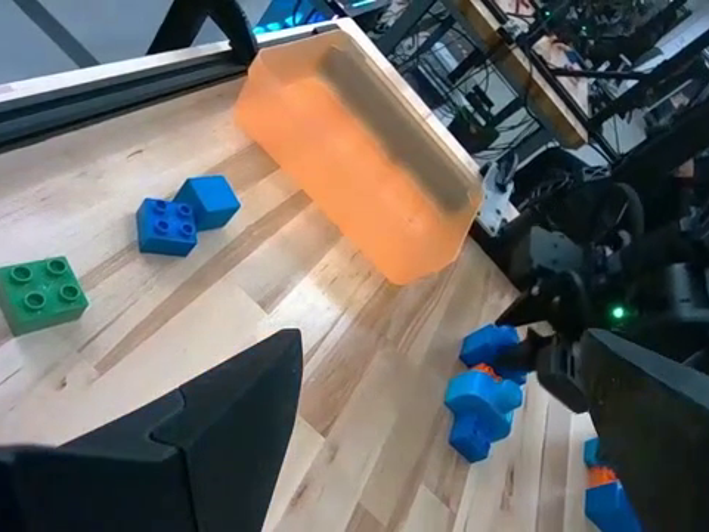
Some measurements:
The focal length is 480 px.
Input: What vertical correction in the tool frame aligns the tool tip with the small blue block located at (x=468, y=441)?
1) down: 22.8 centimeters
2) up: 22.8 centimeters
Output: 1) down: 22.8 centimeters
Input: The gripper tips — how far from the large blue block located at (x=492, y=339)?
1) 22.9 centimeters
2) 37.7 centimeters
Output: 2) 37.7 centimeters
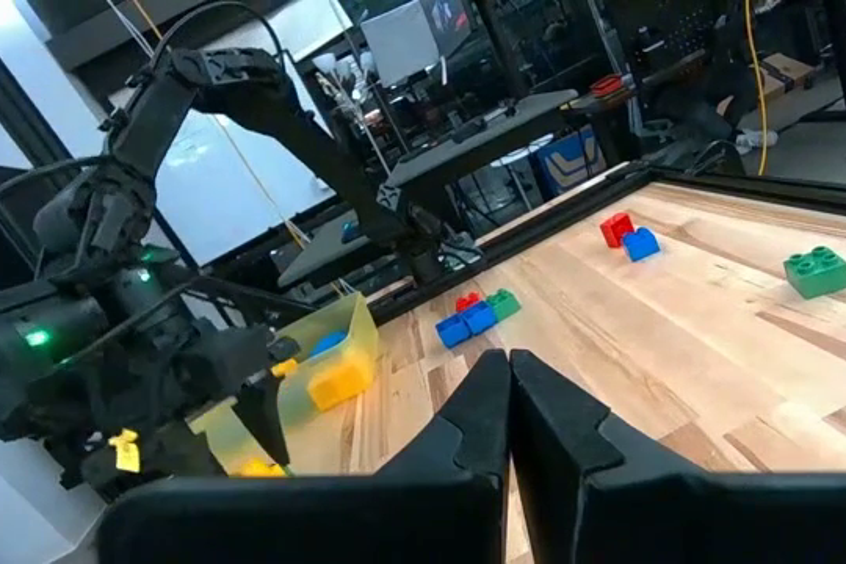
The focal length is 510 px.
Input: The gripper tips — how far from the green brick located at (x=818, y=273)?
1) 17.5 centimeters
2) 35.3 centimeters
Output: 2) 35.3 centimeters
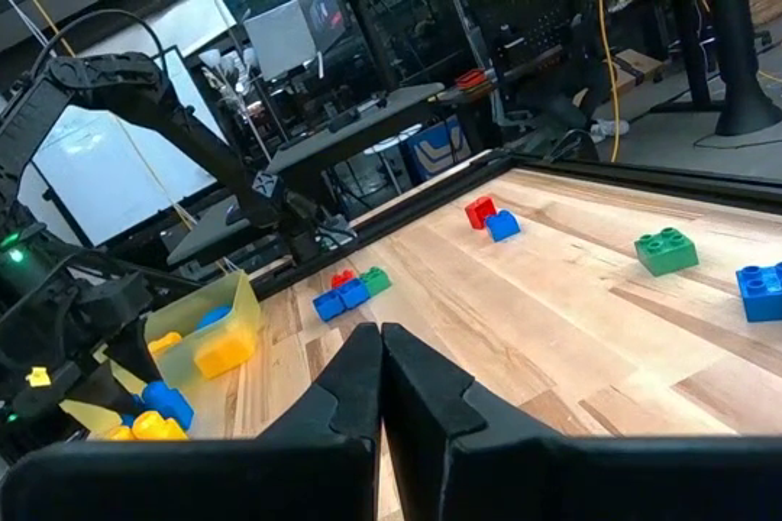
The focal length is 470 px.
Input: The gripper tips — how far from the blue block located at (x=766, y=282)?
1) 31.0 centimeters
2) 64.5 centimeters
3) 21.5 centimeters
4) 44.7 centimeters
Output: 1) 31.0 centimeters
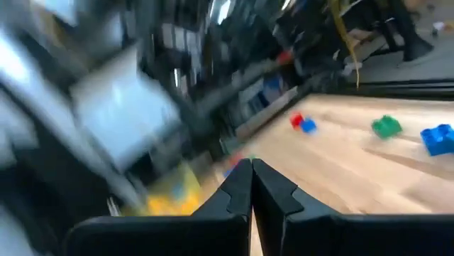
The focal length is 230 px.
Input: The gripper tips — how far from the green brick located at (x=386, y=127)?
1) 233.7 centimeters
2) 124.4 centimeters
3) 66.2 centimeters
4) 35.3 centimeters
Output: 4) 35.3 centimeters
